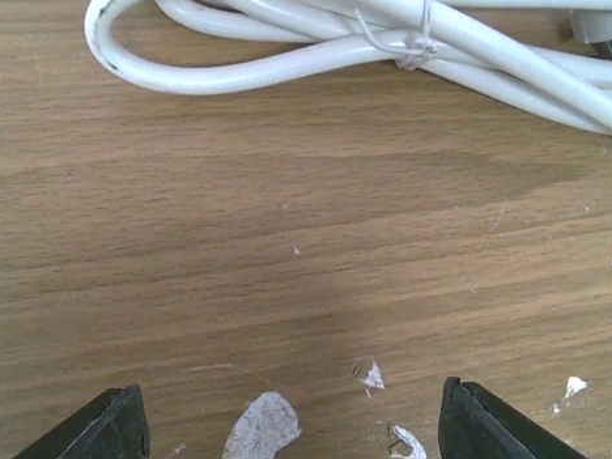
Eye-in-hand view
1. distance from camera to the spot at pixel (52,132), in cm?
13.5 cm
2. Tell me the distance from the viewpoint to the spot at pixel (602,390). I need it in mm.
133 mm
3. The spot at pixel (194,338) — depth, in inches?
4.9 in
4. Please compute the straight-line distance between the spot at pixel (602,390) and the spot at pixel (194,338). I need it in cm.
10.5 cm
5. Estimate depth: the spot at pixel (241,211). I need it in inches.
5.3 in
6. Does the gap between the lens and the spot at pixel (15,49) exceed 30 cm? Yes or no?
no
